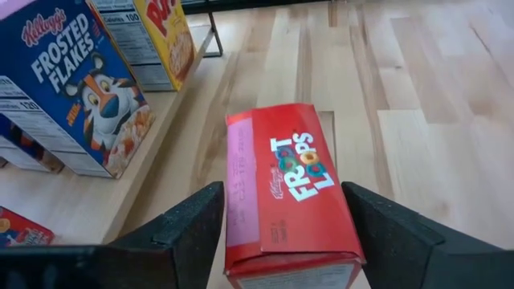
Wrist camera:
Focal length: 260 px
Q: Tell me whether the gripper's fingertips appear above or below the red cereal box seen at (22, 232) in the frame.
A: above
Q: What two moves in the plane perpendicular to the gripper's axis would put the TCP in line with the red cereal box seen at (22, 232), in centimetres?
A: 15.9 centimetres to the left, 5.0 centimetres down
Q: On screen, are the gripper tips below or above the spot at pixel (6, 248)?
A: above
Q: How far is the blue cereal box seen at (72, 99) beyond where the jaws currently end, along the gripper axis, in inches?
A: around 2.7 inches
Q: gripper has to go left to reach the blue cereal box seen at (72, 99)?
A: yes
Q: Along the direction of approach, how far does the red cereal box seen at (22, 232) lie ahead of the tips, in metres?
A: around 0.037 metres
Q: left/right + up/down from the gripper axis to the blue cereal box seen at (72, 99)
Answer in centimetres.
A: 12.9 centimetres to the left, 2.7 centimetres up
